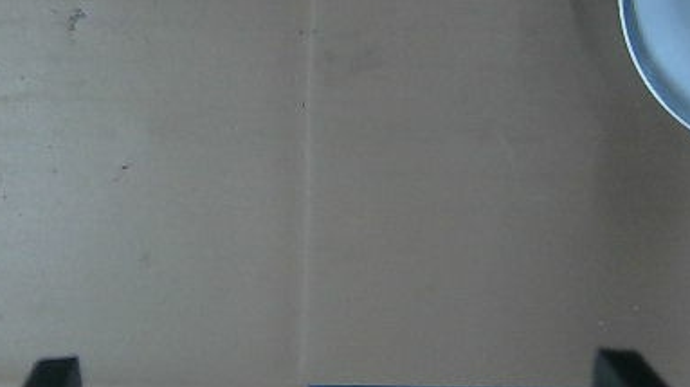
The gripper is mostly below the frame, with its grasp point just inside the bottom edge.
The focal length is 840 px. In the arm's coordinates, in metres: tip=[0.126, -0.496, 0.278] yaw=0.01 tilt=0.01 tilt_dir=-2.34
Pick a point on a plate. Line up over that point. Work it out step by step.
Plate: pixel (669, 17)
Where the gripper would land: (301, 128)
Offset right in the image ≈ 0.180 m
Offset up in the image ≈ 0.053 m
Image right, in the arm's axes = (cos(yaw), sin(yaw)) = (cos(0.01), sin(0.01)) = (1.000, 0.010)
Image up, in the arm's axes = (-sin(yaw), cos(yaw)) = (-0.010, 1.000)
Move = offset right × image right + offset up × image up = 0.180 × (1.000, 0.010) + 0.053 × (-0.010, 1.000) = (0.179, 0.055) m
New position = tip + move = (0.126, -0.496) + (0.179, 0.055) = (0.305, -0.441) m
Distance to move = √(0.179² + 0.055²) = 0.187 m
Already lined up (within 0.02 m)? 0.187 ≥ 0.02, so no
